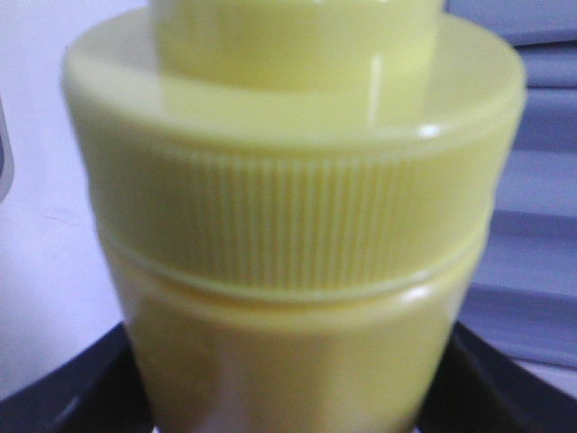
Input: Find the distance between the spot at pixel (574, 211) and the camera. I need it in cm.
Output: About 78.6 cm.
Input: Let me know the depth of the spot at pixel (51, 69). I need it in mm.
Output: That's 231 mm.
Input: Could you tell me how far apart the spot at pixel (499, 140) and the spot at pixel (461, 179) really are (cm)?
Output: Close to 4.7 cm.
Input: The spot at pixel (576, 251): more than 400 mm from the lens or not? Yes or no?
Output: yes
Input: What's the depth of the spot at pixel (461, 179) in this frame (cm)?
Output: Estimated at 11.2 cm.
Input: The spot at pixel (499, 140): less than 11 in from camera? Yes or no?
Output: yes
